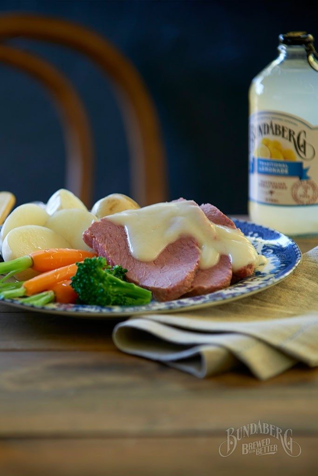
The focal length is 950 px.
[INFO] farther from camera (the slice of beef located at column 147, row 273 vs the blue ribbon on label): blue ribbon on label
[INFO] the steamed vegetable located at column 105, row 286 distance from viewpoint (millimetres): 667
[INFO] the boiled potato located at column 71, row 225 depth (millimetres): 799
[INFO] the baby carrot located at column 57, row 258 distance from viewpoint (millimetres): 734
